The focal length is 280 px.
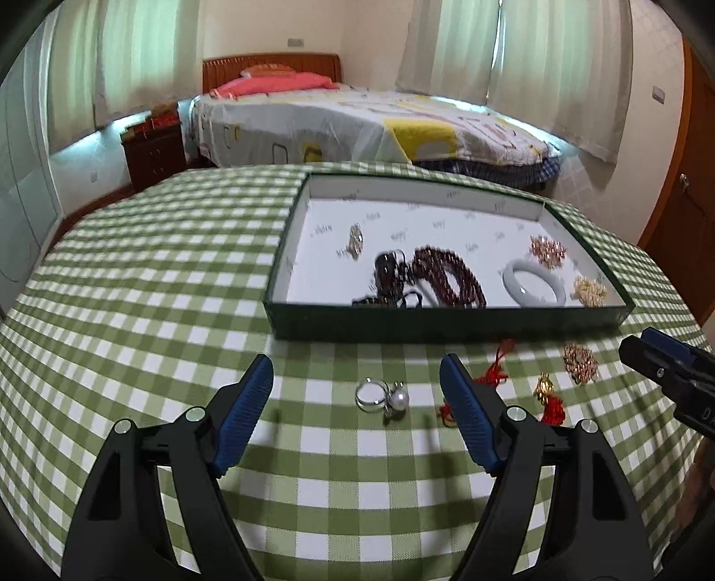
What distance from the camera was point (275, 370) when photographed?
0.152m

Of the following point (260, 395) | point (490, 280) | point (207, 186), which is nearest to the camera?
point (260, 395)

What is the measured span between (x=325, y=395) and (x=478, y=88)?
6.433ft

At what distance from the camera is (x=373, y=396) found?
5.70 inches

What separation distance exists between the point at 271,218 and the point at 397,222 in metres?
0.135

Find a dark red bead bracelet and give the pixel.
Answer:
[447, 279]

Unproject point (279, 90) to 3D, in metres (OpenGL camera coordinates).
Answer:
(-0.546, 1.392, -1.507)

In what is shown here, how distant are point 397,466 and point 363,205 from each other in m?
0.264

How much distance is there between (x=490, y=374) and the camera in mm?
147

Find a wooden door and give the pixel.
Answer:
(684, 188)

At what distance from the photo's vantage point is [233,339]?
164 millimetres

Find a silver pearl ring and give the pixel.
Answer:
(383,397)

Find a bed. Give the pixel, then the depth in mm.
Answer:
[358, 130], 486 mm

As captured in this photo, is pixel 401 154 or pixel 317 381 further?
pixel 401 154

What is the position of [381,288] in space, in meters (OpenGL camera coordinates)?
(0.017, 0.000, -0.199)

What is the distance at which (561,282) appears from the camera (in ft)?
0.722

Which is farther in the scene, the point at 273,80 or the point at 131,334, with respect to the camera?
the point at 273,80

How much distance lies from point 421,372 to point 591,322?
0.166 metres

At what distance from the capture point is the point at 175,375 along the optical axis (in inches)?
5.46

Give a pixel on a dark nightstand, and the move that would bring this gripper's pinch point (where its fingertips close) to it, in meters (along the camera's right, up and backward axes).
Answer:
(154, 150), offset (-1.392, 0.982, -1.194)

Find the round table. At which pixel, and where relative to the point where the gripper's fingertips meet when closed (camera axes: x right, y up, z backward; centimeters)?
(134, 277), offset (-21.0, 4.5, -6.6)

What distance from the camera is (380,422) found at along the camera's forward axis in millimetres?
133

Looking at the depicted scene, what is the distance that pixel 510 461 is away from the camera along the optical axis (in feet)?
0.173
